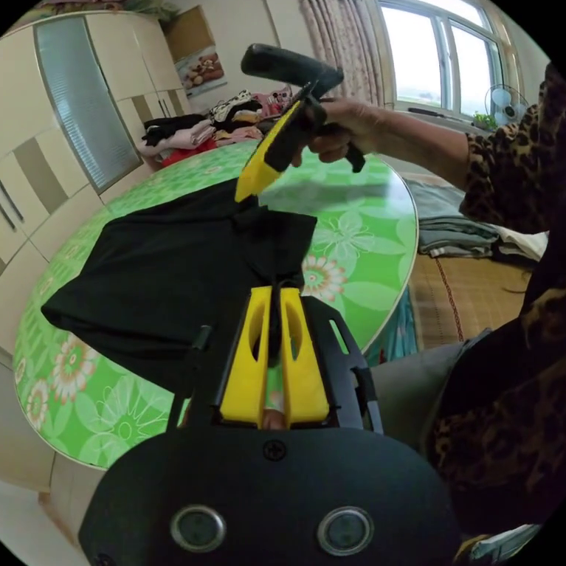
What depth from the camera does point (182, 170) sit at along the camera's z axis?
2.584 ft

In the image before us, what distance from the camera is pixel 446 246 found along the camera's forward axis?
683 mm

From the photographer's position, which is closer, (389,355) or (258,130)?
(389,355)

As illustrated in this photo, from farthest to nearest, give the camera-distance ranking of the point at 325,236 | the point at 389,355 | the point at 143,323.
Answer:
the point at 389,355
the point at 325,236
the point at 143,323

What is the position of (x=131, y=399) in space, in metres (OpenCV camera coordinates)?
(-0.163, 0.127, 0.166)

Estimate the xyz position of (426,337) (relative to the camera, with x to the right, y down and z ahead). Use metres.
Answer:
(0.448, 0.162, 0.549)

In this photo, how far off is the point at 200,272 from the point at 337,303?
7.08 inches

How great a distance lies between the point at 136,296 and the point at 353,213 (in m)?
0.36

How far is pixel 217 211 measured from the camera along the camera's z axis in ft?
1.17

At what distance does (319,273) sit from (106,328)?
289 mm

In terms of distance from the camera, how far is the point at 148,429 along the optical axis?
0.14m

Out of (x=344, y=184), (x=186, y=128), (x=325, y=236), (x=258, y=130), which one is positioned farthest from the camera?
(x=258, y=130)

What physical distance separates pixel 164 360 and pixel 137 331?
5.4cm

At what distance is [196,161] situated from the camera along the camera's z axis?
852mm

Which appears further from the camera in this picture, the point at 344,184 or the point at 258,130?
the point at 258,130

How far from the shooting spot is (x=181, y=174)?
72.7 cm

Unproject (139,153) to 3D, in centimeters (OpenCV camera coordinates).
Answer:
(-114.2, -109.2, 125.3)

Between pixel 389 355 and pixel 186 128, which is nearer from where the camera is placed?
pixel 389 355

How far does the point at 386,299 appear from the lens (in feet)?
0.69

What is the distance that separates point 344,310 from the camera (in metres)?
0.21

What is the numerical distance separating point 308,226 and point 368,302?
0.14 m

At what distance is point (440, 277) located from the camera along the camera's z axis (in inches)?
26.16

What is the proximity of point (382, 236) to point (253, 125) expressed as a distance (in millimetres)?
2188
